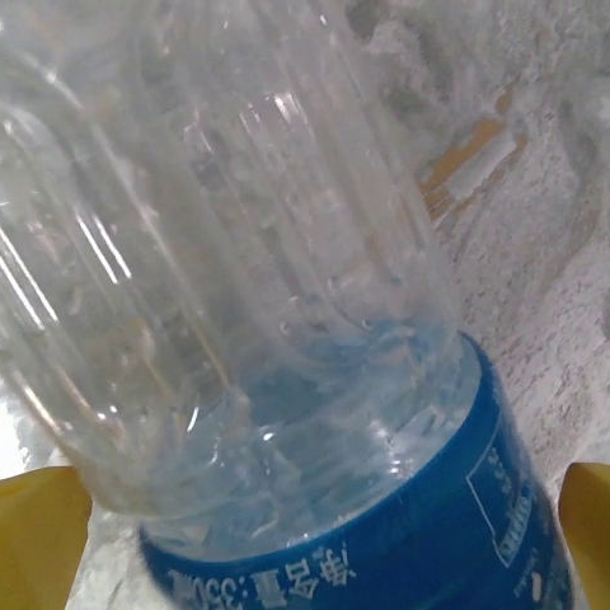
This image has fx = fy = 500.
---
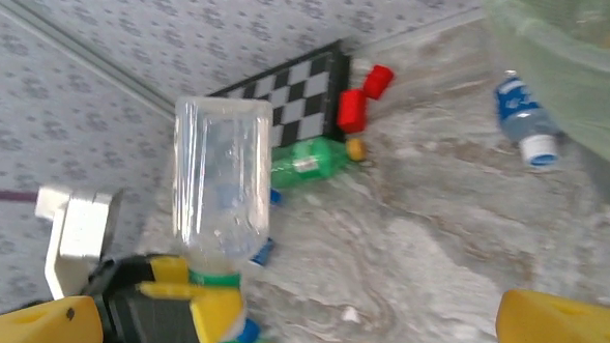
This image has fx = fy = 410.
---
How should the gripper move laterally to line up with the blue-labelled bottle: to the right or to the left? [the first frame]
left
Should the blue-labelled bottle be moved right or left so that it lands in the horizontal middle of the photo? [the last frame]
left
